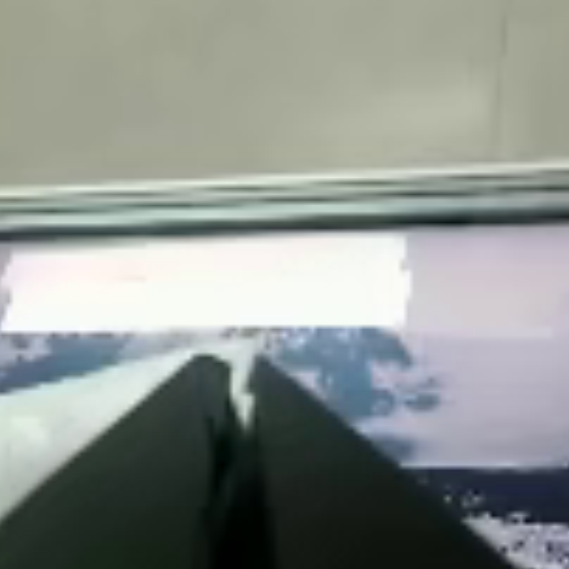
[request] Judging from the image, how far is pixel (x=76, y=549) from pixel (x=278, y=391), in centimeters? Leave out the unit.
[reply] 5.1
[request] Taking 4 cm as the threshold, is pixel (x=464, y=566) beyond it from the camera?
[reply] yes
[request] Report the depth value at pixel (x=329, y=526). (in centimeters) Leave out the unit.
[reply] 11.6
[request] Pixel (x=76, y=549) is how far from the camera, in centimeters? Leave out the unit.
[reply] 10.9
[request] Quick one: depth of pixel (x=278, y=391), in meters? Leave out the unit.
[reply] 0.156
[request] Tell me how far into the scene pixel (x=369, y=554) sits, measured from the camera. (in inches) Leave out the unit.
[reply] 4.3
